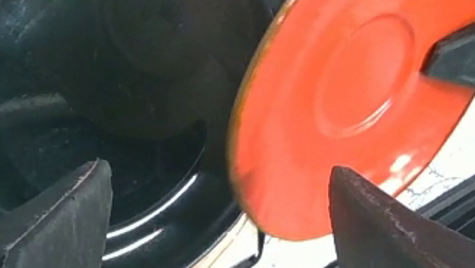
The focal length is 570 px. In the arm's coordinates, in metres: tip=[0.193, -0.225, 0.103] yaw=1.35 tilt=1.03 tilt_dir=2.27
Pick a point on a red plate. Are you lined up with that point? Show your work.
Red plate: pixel (336, 90)
Spot straight below the gripper: (218, 178)
Gap right in the image ≈ 0.043 m
Gap up in the image ≈ 0.022 m
Image right, in the arm's axes = (cos(yaw), sin(yaw)) = (cos(1.35), sin(1.35)) = (0.219, 0.976)
Image up, in the arm's axes = (-sin(yaw), cos(yaw)) = (-0.976, 0.219)
Move = gap right * image right + gap up * image up = 0.043 * (0.219, 0.976) + 0.022 * (-0.976, 0.219) = (-0.012, 0.047) m
Goal = tip + move = (0.193, -0.225) + (-0.012, 0.047) = (0.181, -0.178) m
Distance to move = sqrt((-0.012)^2 + 0.047^2) = 0.049 m
Lined up (within 0.02 m)? 0.049 >= 0.02, so no
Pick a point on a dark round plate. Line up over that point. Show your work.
Dark round plate: pixel (85, 18)
Spot straight below the gripper: (218, 178)
Gap right in the image ≈ -0.006 m
Gap up in the image ≈ 0.043 m
Image right, in the arm's axes = (cos(yaw), sin(yaw)) = (cos(1.35), sin(1.35)) = (0.219, 0.976)
Image up, in the arm's axes = (-sin(yaw), cos(yaw)) = (-0.976, 0.219)
Move = gap right * image right + gap up * image up = -0.006 * (0.219, 0.976) + 0.043 * (-0.976, 0.219) = (-0.043, 0.004) m
Goal = tip + move = (0.193, -0.225) + (-0.043, 0.004) = (0.150, -0.221) m
Distance to move = sqrt((-0.043)^2 + 0.004^2) = 0.043 m
Lined up before the move (within 0.02 m)? 0.043 >= 0.02, so no
